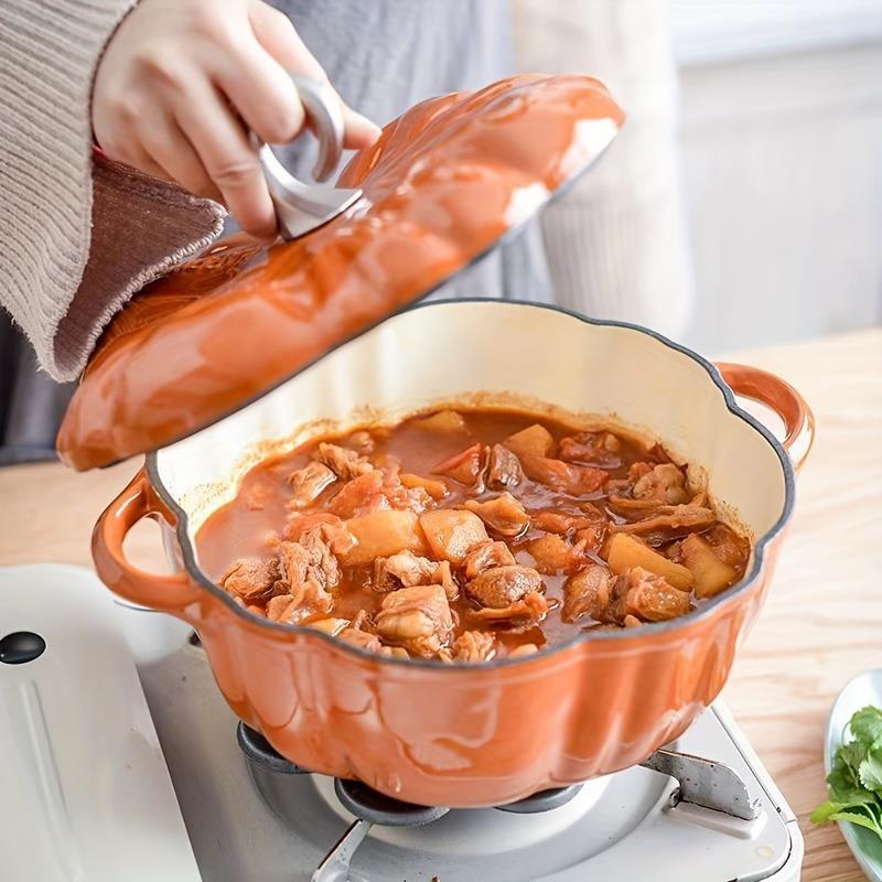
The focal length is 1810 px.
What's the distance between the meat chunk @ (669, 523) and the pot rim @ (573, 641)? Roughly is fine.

6 inches

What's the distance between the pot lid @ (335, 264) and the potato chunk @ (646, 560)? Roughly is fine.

8 inches

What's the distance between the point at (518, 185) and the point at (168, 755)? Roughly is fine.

11 inches

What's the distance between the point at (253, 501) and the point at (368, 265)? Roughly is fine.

8 inches

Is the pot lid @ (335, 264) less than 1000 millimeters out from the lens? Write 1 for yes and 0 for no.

1

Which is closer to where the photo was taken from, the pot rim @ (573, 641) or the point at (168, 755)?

the pot rim @ (573, 641)

